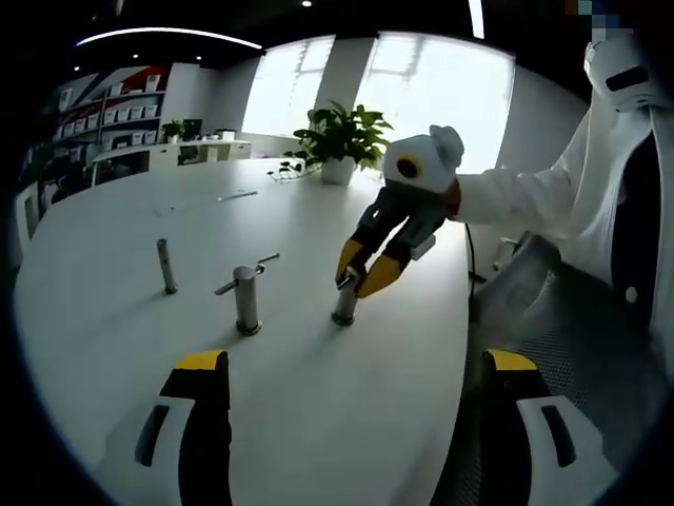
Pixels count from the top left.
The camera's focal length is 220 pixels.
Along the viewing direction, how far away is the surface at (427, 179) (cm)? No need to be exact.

21 centimeters

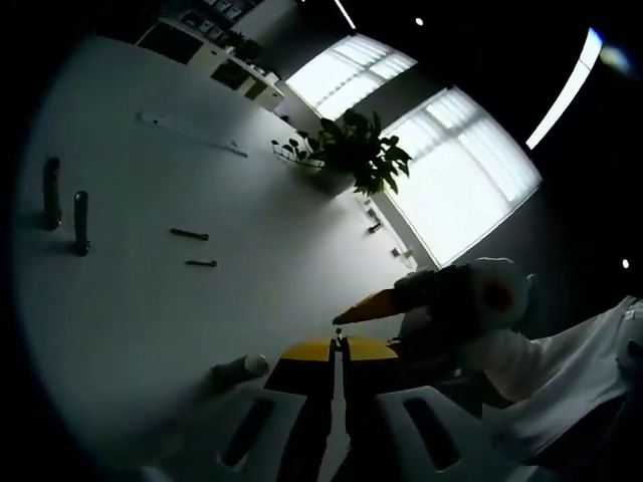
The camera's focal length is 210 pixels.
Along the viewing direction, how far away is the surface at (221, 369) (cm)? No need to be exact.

14 centimeters

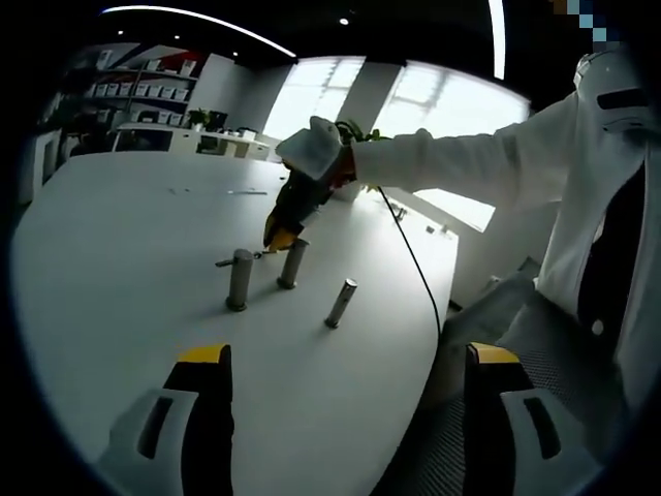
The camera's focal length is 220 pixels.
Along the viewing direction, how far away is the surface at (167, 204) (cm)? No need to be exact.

32 centimeters

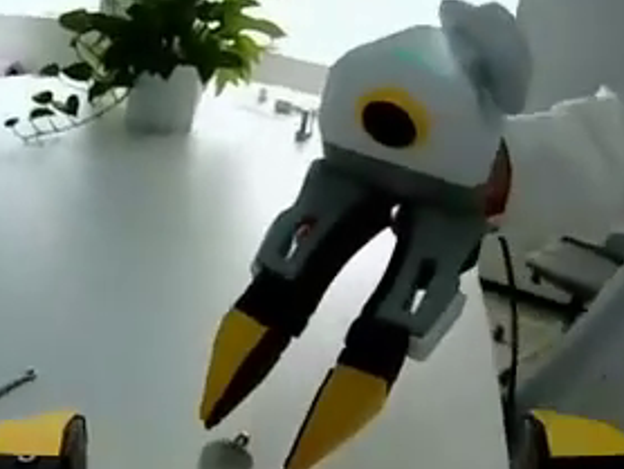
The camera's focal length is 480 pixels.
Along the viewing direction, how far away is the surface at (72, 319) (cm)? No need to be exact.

30 centimeters

